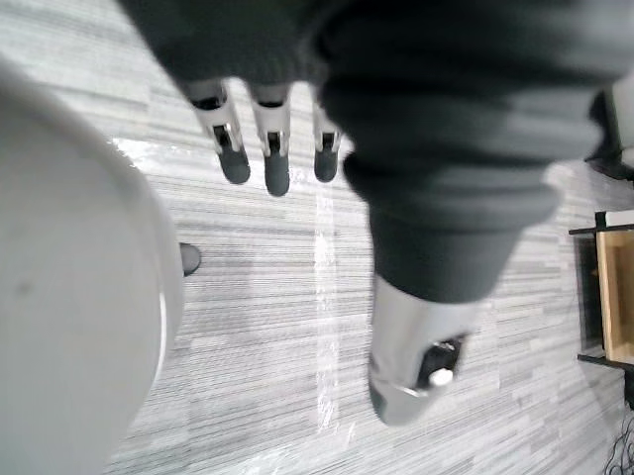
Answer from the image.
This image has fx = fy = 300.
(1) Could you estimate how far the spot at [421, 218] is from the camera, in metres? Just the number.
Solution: 0.059
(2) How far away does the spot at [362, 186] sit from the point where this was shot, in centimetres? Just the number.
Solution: 6.5
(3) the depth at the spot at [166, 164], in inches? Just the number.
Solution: 20.9
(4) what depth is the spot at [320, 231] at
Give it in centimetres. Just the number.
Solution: 68.0
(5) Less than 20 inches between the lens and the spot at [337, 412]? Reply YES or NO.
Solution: NO
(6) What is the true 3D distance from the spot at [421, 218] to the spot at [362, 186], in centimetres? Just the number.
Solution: 1.4
